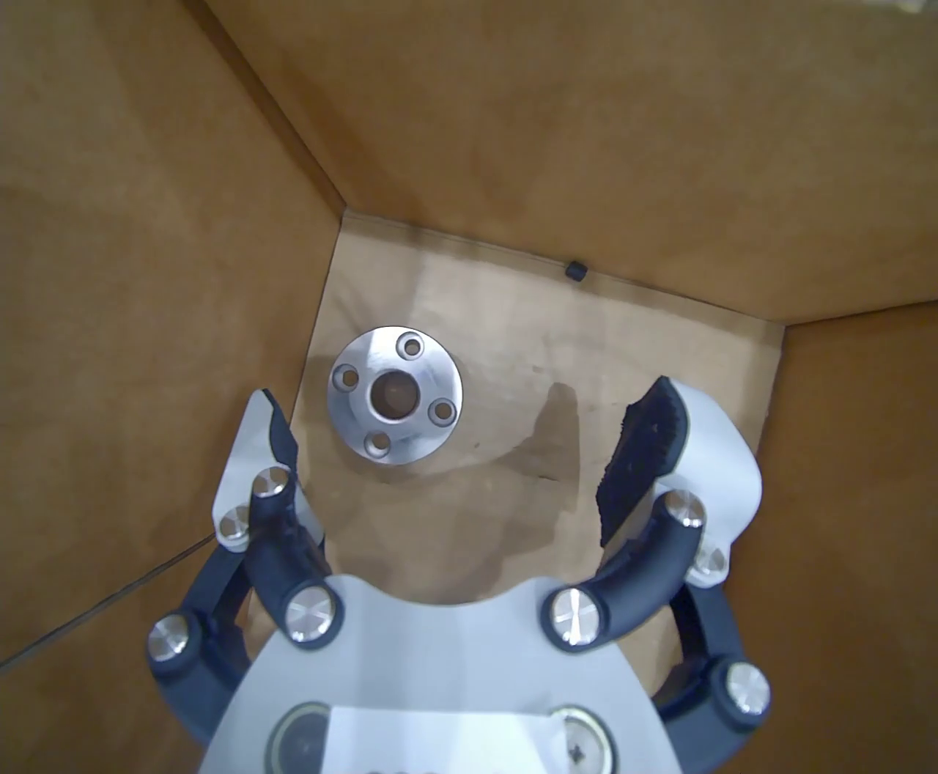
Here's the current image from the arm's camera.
Q: Any idea how wide the metal flange near column 424, row 366 is?
A: 0.060 m
Q: i need the depth for the metal flange near column 424, row 366
A: That's 0.156 m.
Q: How much distance lies between the metal flange near column 424, row 366 and the box near column 585, row 146, point to point?
A: It's about 0.100 m.
